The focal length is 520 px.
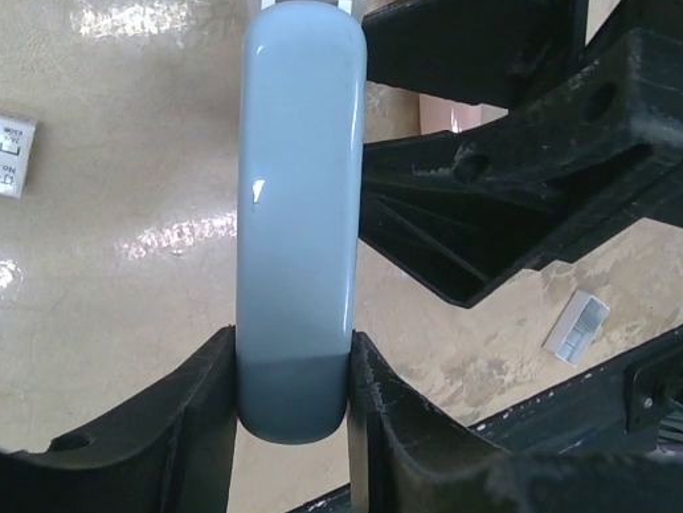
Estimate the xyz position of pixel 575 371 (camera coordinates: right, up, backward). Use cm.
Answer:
(19.3, -9.5, -43.4)

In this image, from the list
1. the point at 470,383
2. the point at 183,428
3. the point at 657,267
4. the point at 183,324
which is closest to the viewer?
the point at 183,428

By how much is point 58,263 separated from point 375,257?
16.9 centimetres

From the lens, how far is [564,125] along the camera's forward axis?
10.3cm

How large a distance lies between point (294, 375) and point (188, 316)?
0.16 meters

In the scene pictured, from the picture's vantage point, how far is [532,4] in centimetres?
16.1

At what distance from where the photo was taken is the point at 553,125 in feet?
0.35

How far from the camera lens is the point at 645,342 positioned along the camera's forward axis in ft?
1.54

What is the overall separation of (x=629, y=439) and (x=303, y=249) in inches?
19.50

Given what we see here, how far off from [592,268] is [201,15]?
0.33 meters

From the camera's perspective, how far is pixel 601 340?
43.8cm

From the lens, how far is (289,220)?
0.12m

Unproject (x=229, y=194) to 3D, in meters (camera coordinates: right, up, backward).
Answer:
(-0.056, 0.031, -0.258)

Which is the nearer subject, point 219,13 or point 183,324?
point 219,13

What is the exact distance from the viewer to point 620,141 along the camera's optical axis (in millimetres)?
92

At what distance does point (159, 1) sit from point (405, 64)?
114mm

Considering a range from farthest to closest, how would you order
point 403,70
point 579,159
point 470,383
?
point 470,383 → point 403,70 → point 579,159

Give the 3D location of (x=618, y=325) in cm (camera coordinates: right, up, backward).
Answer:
(23.4, -5.8, -44.3)

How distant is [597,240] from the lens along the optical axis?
0.408ft

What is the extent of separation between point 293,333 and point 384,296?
0.667 feet

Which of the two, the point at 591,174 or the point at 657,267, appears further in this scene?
the point at 657,267

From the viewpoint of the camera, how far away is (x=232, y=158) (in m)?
0.25

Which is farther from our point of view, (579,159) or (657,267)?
(657,267)
